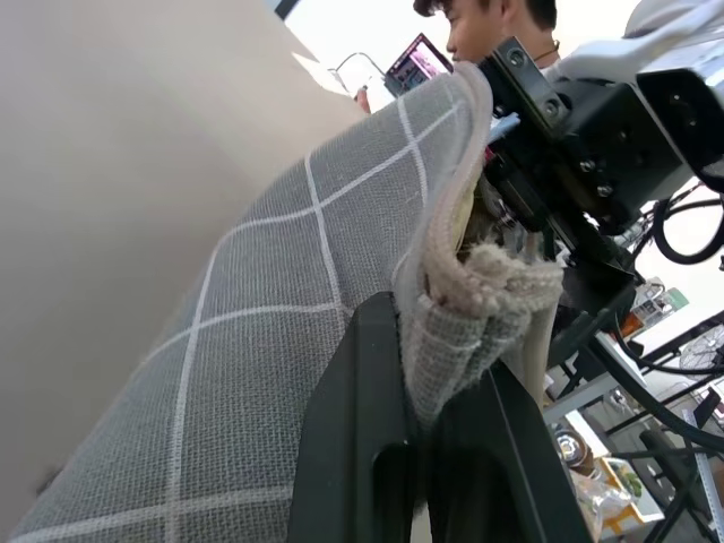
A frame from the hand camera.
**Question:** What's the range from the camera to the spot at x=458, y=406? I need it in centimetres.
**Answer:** 6 centimetres

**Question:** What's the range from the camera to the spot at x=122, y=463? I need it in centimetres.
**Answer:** 8 centimetres

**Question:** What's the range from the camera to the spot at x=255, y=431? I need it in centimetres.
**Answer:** 8 centimetres

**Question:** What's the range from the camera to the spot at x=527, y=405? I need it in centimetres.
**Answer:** 6 centimetres

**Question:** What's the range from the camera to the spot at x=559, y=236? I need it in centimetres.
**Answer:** 16 centimetres

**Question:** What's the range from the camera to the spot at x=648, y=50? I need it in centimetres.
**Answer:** 14 centimetres

